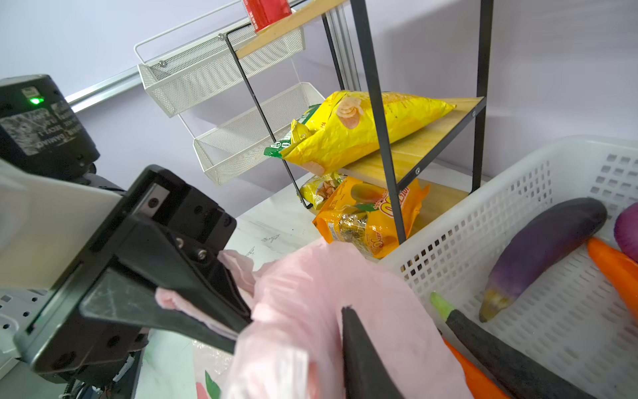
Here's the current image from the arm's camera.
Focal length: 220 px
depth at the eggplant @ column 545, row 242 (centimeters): 26.7
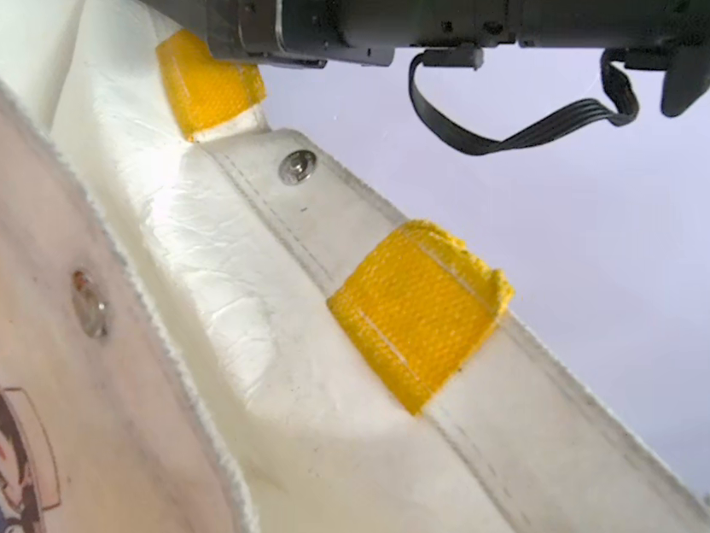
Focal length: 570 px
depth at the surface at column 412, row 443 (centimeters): 17.1
